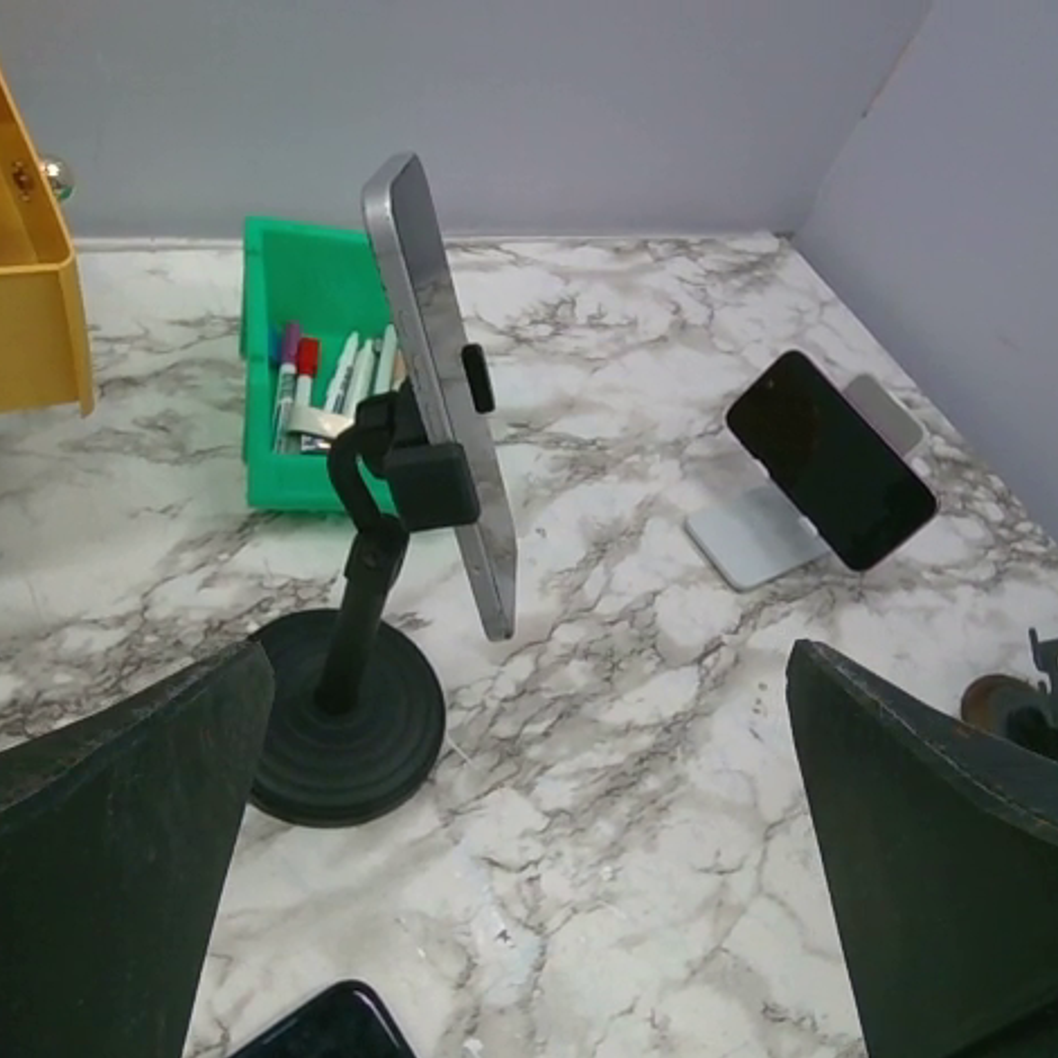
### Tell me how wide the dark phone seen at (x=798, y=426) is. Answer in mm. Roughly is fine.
67 millimeters

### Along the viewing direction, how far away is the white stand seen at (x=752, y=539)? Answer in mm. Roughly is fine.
615 millimeters

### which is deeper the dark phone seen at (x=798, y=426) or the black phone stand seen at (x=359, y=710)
the dark phone

